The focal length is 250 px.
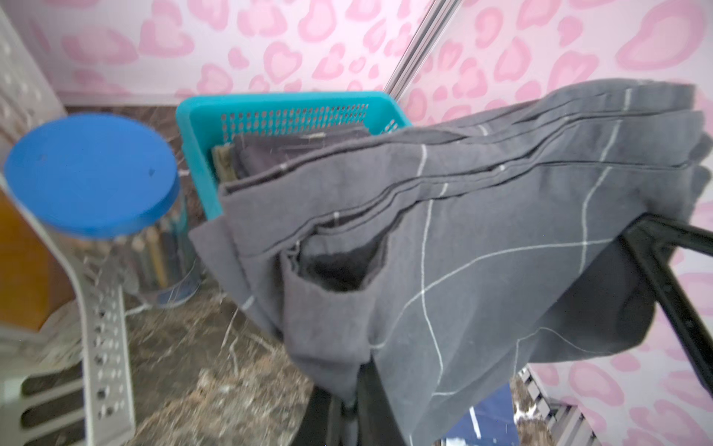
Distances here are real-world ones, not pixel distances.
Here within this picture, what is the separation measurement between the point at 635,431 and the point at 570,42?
23.29 inches

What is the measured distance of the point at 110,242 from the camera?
131 mm

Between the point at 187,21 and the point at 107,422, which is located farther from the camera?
the point at 187,21

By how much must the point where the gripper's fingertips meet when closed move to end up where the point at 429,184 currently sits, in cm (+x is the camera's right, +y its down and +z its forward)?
(3.2, -6.4, 0.5)

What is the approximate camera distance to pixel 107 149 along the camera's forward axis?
13.4cm

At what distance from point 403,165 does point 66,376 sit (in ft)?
1.13

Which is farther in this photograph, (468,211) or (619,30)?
(619,30)

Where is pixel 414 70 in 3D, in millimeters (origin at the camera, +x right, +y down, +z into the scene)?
(146, -319, 563)

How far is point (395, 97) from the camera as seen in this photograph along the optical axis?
61.8 cm

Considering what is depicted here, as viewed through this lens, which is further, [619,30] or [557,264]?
[619,30]

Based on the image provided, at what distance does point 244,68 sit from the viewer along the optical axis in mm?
413

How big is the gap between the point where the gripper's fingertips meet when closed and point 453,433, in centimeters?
34.5

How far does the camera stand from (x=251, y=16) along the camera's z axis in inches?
14.08

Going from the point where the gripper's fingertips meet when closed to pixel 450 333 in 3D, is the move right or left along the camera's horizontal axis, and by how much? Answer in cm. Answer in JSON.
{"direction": "right", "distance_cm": 5.2}

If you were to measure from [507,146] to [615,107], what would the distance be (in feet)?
0.20

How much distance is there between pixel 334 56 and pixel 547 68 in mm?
360

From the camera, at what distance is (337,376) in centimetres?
6.7

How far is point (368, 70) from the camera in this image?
0.54m

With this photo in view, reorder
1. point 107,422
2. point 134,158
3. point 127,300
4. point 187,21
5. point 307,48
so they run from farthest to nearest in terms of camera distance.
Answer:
point 307,48
point 187,21
point 127,300
point 107,422
point 134,158

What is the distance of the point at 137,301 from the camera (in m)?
0.27

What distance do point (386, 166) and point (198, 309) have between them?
0.979ft

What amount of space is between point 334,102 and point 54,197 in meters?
0.34

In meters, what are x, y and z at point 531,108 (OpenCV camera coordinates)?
(0.090, -0.052, 0.123)

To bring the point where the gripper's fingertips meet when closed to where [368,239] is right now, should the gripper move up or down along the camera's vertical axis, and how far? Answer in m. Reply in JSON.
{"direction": "up", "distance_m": 0.045}

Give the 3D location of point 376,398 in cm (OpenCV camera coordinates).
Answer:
(0.7, 4.5, 6.8)

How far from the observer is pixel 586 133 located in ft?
0.40

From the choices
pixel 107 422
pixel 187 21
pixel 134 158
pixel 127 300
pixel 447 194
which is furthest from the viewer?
pixel 187 21
